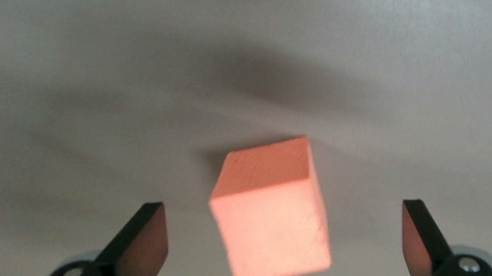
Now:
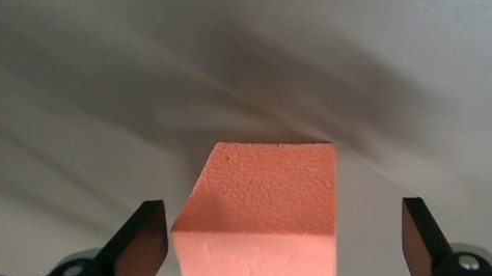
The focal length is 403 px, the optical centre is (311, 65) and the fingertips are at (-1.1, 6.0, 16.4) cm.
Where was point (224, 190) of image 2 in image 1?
[237, 176]
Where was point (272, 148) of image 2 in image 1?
[266, 148]
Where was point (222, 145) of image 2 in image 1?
[235, 149]
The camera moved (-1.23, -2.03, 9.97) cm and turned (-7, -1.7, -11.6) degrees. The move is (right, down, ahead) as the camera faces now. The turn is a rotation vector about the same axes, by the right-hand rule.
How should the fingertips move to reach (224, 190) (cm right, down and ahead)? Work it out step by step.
In image 1: (237, 176)
Lens distortion: small
With the camera's turn undone = (237, 176) rotated by (7, 1.7, 11.6) degrees = (236, 109)
Shift in y = 109 - 190 = -81 px
Pixels from centre = 109 - 65 = 44 px
Depth = (focal length * move down - pixels from centre * move ahead) / shift = (403 * (-2.03) - 44 * 9.97) / (-81) = (-818.09 - 438.68) / (-81) = -1256.77 / (-81) = 15.5 cm
Right of the camera = (x - centre x) * depth / focal length = (224 - 311) * 15.5 / 403 = -3.3 cm
Down from the camera = (y - centre y) * depth / focal length = (190 - 65) * 15.5 / 403 = 4.8 cm
Offset = (right, down, depth) - fingertips = (-3.3, 4.8, 15.5) - (-1.1, 6.0, 16.4) = (-2.2, -1.2, -0.9) cm
Between the fingers? maybe
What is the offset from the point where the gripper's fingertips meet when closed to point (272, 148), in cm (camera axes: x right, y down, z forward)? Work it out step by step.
In image 1: (266, 148)
Lens distortion: small
With the camera's turn undone = (266, 148) rotated by (7, 1.7, 11.6) degrees = (268, 89)
Shift in y = 89 - 148 = -59 px
Pixels from centre = 89 - 65 = 24 px
Depth = (focal length * move down - pixels from centre * move ahead) / shift = (403 * (-2.03) - 24 * 9.97) / (-59) = (-818.09 - 239.28) / (-59) = -1057.37 / (-59) = 17.9 cm
Right of the camera = (x - centre x) * depth / focal length = (272 - 311) * 17.9 / 403 = -1.7 cm
Down from the camera = (y - centre y) * depth / focal length = (148 - 65) * 17.9 / 403 = 3.7 cm
Offset = (right, down, depth) - fingertips = (-1.7, 3.7, 17.9) - (-1.1, 6.0, 16.4) = (-0.6, -2.3, 1.5) cm
Between the fingers? no
